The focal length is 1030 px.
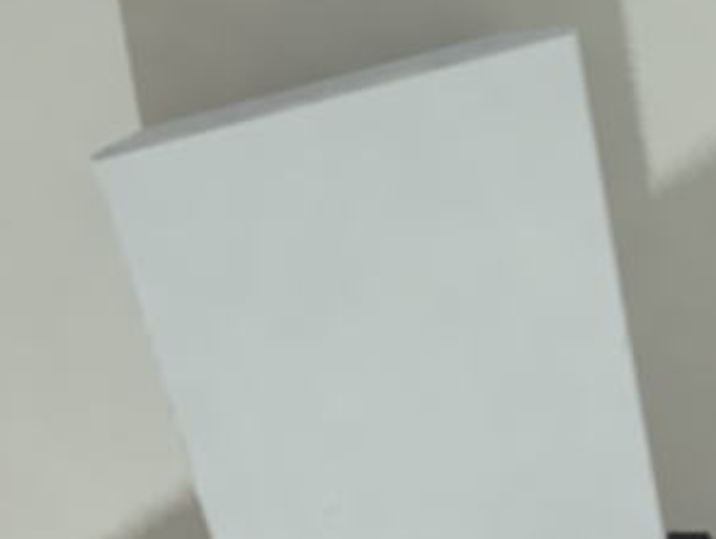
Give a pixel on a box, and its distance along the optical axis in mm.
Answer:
(425, 481), 145 mm

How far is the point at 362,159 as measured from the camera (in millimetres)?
136

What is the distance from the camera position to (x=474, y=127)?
0.136m

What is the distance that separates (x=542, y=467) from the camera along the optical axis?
14.6 centimetres

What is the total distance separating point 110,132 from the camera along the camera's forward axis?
183 mm

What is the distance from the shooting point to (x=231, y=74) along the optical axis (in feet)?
0.600

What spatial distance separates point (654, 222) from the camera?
193mm

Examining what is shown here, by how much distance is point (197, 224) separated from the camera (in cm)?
13.6

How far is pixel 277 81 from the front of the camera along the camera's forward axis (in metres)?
0.184
